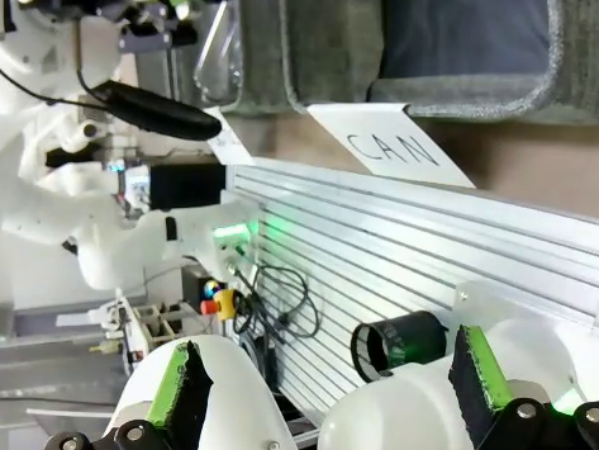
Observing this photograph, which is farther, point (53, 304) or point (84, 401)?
point (53, 304)

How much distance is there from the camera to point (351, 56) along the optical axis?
0.461 m

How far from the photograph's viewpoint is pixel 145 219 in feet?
3.201

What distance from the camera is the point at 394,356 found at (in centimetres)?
47.6

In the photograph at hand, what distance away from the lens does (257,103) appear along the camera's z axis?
0.529 meters

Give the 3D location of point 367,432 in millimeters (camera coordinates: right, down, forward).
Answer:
(46, 139, 286)

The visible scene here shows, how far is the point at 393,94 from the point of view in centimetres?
41.0

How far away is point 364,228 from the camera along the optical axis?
644mm

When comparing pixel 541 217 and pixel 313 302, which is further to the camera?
pixel 313 302

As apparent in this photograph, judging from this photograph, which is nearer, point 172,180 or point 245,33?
point 245,33

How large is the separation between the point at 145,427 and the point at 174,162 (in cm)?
180.4

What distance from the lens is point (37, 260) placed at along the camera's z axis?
490.6 centimetres

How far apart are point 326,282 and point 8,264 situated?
17.660ft

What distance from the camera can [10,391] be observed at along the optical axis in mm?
3719

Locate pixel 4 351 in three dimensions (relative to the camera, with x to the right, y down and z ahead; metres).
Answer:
(-3.267, 1.364, 4.242)

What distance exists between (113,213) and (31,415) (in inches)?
147.72

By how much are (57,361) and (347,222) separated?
15.144ft

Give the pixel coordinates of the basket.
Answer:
(491,89)
